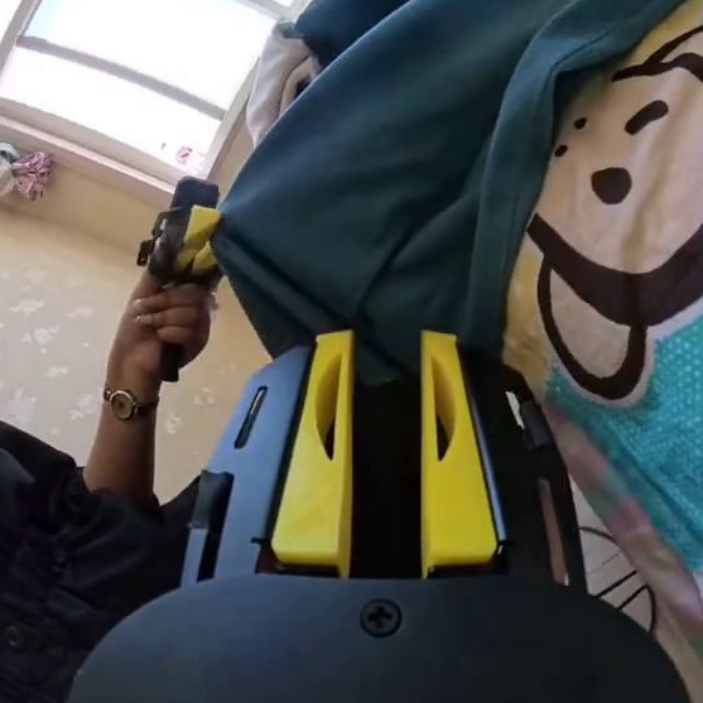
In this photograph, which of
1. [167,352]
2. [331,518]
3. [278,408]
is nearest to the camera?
[331,518]

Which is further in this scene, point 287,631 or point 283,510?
point 283,510

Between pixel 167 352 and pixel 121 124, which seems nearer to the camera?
pixel 167 352

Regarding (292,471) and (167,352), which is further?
(167,352)

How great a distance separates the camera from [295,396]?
9.3cm

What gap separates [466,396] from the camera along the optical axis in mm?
90

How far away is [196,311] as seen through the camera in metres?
0.286

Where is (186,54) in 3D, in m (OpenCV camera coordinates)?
(-0.676, -1.153, 1.014)

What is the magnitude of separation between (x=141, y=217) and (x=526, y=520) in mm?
1502

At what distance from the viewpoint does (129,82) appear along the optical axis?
1.011 m

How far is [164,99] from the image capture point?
1084mm

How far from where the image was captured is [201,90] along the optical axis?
1.104 m

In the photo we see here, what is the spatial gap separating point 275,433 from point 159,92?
161.2cm

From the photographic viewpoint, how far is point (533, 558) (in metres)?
0.054

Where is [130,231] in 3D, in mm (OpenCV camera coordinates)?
(-872, -461, 1194)

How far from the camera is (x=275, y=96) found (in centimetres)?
43.6

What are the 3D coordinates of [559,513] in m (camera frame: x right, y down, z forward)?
(0.043, 0.034, 0.062)

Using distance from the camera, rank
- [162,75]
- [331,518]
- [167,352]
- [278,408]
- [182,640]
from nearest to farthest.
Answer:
[182,640], [331,518], [278,408], [167,352], [162,75]

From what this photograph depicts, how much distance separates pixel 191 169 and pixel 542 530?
1.533 metres

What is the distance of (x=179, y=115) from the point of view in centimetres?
113.2

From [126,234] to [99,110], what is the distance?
0.567 m

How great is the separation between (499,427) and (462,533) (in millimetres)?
30

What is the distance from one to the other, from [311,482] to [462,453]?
0.113ft
